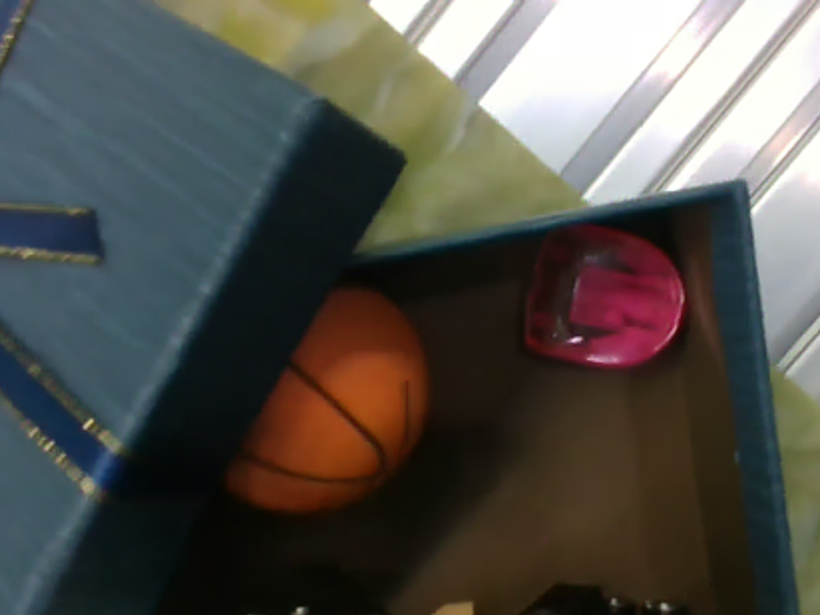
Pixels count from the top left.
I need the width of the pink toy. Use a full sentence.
Width-wise, the pink toy comes in at 0.040 meters.
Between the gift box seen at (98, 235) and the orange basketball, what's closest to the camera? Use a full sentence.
Between the gift box seen at (98, 235) and the orange basketball, the one that comes first in depth is the gift box.
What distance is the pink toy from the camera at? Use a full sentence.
The pink toy lies at roughly 0.240 meters from the camera.
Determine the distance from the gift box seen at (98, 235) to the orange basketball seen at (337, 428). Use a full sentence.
A string stretched from the gift box seen at (98, 235) to the orange basketball seen at (337, 428) would measure 0.065 meters.
